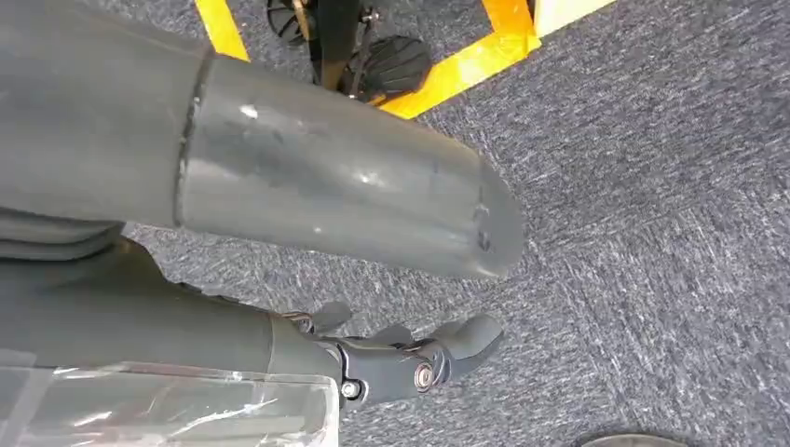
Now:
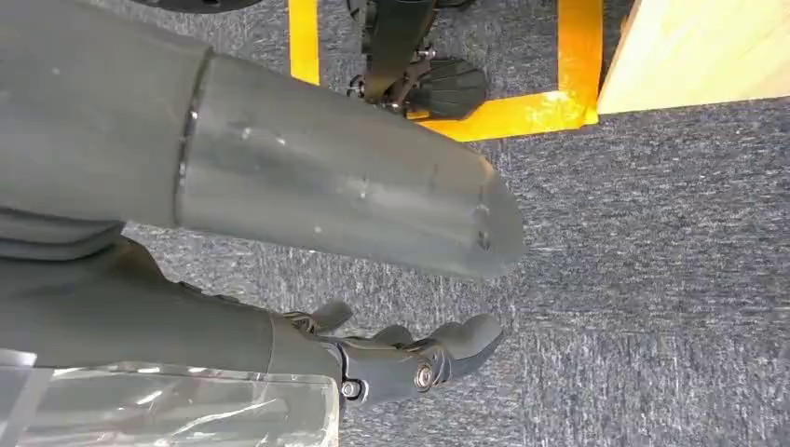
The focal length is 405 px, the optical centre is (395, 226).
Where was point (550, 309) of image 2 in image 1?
[568, 231]
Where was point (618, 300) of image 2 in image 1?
[626, 196]
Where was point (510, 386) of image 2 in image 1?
[561, 319]
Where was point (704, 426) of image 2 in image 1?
[752, 279]
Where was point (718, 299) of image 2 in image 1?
[713, 158]
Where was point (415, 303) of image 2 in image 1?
[439, 278]
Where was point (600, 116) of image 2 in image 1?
[541, 39]
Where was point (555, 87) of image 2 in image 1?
[491, 29]
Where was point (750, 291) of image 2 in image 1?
[737, 140]
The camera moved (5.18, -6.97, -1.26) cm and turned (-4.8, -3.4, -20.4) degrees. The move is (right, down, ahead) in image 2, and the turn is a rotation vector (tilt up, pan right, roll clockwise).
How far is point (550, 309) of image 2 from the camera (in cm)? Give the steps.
In image 1: (568, 231)
Lens distortion: small
With the camera's turn undone = (568, 231) rotated by (4.8, 3.4, 20.4) degrees = (589, 263)
Shift in y = 263 − 309 = -46 px
Pixels from centre = 263 − 226 = 37 px
Depth = (focal length × move down − pixels from centre × move ahead) ÷ shift = (405 × (-6.97) − 37 × (-1.26)) ÷ (-46) = (-2822.85 − (-46.62)) ÷ (-46) = -2776.23 ÷ (-46) = 60.4 cm
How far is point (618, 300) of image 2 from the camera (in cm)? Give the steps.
In image 1: (626, 196)
Lens distortion: small
With the camera's turn undone = (626, 196) rotated by (4.8, 3.4, 20.4) degrees = (661, 251)
Shift in y = 251 − 300 = -49 px
Pixels from centre = 251 − 226 = 25 px
Depth = (focal length × move down − pixels from centre × move ahead) ÷ shift = (405 × (-6.97) − 25 × (-1.26)) ÷ (-49) = (-2822.85 − (-31.5)) ÷ (-49) = -2791.35 ÷ (-49) = 57.0 cm
